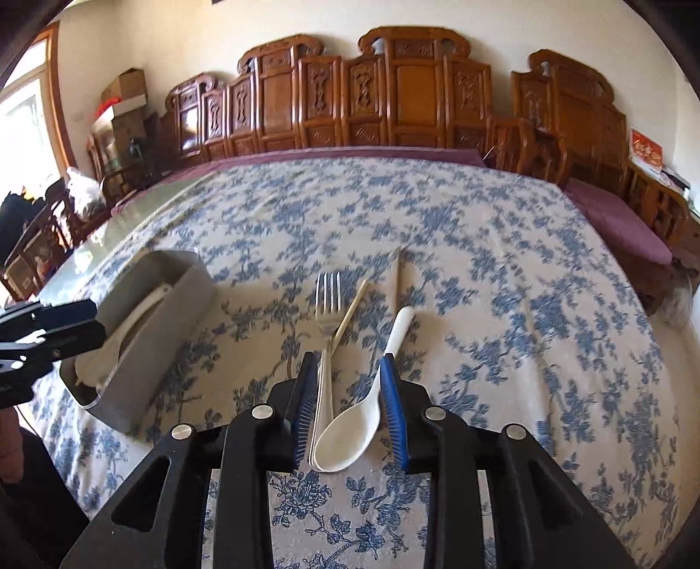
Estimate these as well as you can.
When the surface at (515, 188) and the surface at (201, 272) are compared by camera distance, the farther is the surface at (515, 188).
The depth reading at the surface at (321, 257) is 0.316 m.
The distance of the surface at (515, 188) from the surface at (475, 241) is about 0.268 m.
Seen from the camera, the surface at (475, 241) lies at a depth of 0.316 m.
